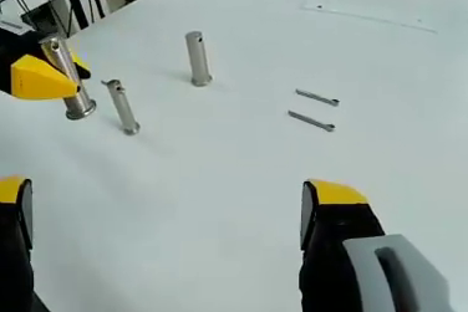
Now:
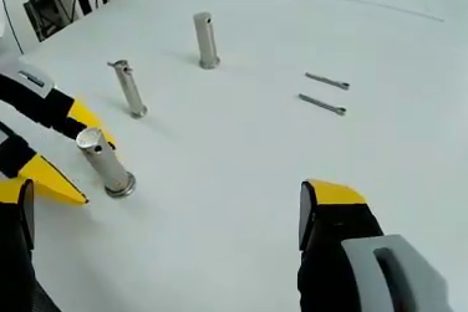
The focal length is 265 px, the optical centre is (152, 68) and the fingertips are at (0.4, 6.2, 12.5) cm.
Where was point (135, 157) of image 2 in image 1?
[129, 172]
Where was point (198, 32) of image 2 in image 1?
[190, 51]
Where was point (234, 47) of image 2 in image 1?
[226, 64]
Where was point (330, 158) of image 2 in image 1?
[320, 170]
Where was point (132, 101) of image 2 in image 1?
[125, 118]
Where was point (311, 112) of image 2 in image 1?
[301, 128]
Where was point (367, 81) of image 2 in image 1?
[358, 96]
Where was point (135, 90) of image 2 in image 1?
[127, 108]
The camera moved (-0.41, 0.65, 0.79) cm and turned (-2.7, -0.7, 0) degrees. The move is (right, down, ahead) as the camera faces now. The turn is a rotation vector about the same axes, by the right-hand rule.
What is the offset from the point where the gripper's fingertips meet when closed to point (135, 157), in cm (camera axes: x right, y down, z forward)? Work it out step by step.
In image 1: (129, 172)
Lens distortion: small
With the camera's turn undone = (129, 172) rotated by (2.7, 0.7, 0) degrees = (133, 158)
Disparity in x = 133 - 135 = -2 px, too small to triangulate
Estimated depth: about 22.9 cm
Right of the camera: about -1.6 cm
Down from the camera: about 8.1 cm
From the fingertips = (right, down, depth) - fingertips = (-1.6, 8.1, 22.9) - (0.4, 6.2, 12.5) = (-2.0, 1.9, 10.4) cm
Between the fingers? no
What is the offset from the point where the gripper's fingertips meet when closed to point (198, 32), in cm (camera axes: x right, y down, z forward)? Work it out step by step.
In image 1: (190, 51)
Lens distortion: small
With the camera's turn undone = (190, 51) rotated by (2.7, 0.7, 0) degrees = (193, 38)
Disparity in y = 38 - 32 = 6 px, too small to triangulate
Estimated depth: about 29.4 cm
Right of the camera = (x - centre x) * depth / focal length = (198 - 152) * 29.4 / 265 = 5.1 cm
Down from the camera = (y - centre y) * depth / focal length = (32 - 68) * 29.4 / 265 = -4.0 cm
From the fingertips = (right, down, depth) - fingertips = (5.1, -4.0, 29.4) - (0.4, 6.2, 12.5) = (4.7, -10.2, 16.9) cm
Between the fingers? no
